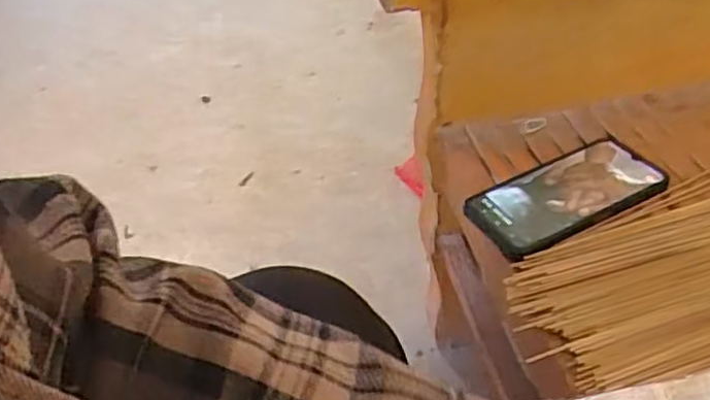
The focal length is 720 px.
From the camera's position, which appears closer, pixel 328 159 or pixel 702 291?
pixel 702 291

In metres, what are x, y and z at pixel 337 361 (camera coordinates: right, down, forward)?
(-0.007, 0.065, 0.291)

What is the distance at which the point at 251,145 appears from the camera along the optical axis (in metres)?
1.344

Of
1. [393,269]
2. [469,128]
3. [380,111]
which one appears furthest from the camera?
[380,111]

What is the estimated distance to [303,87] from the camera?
1.513m

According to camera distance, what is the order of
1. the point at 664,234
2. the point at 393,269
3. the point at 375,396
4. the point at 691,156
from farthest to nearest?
the point at 393,269 > the point at 691,156 > the point at 664,234 > the point at 375,396

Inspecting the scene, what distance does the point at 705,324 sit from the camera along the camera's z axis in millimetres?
506

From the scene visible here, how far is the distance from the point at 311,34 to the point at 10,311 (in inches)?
60.85

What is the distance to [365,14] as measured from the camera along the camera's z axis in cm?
173.6

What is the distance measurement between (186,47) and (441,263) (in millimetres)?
1129

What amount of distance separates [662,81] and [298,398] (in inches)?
23.43

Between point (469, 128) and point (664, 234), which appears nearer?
point (664, 234)

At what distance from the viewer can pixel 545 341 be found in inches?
20.01

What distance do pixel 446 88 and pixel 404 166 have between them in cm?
54.2

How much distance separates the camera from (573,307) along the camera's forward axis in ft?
1.727

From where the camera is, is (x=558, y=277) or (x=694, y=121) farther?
(x=694, y=121)

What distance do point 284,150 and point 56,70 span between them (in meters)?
0.709

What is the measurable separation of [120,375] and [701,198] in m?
0.504

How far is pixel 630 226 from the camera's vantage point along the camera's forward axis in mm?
579

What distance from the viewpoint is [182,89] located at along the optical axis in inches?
62.04

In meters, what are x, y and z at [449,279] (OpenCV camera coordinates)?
(0.104, 0.087, 0.790)

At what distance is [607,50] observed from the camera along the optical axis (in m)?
0.673

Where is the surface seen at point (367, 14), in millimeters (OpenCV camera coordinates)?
(30, -446, 1737)
